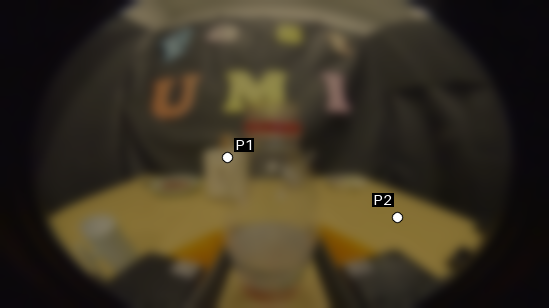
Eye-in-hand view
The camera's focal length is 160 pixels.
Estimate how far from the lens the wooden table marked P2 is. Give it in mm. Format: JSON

{"answer_mm": 277}

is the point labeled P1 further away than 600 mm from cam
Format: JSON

{"answer": false}

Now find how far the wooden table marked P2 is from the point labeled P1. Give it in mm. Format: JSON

{"answer_mm": 464}

